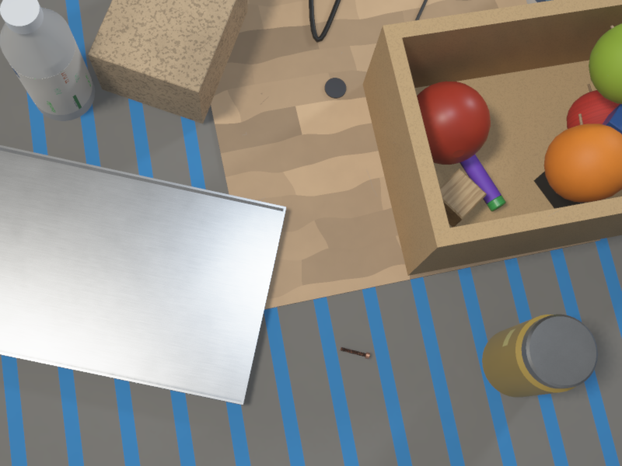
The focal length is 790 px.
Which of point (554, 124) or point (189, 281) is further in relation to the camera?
point (554, 124)

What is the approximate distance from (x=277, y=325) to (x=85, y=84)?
0.287m

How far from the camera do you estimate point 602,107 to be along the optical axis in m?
0.747

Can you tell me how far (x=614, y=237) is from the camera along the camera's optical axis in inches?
30.96

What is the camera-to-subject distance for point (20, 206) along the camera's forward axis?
2.428 ft

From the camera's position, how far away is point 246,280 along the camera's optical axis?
740mm

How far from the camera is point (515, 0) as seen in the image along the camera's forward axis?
839 mm

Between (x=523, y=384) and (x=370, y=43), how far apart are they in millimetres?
373

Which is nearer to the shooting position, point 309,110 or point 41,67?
point 41,67

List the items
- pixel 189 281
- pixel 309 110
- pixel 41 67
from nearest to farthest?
1. pixel 41 67
2. pixel 189 281
3. pixel 309 110

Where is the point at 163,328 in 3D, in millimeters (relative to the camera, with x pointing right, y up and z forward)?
(-134, -87, 723)

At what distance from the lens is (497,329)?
2.474 feet

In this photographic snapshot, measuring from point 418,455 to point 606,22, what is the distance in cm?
43.7

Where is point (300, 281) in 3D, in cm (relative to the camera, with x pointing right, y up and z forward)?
(-1.0, -4.6, 74.7)

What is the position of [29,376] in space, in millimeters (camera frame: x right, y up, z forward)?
(-251, -128, 709)

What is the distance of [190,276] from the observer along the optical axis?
0.737m

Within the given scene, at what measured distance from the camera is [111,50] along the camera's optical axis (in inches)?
27.85

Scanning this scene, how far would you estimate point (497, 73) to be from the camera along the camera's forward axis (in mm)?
809

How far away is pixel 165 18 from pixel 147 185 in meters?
0.155

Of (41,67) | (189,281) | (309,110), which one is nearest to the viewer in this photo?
(41,67)

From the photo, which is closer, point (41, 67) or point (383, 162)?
point (41, 67)

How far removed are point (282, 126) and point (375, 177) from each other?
10.5cm

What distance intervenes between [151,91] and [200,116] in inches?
2.04
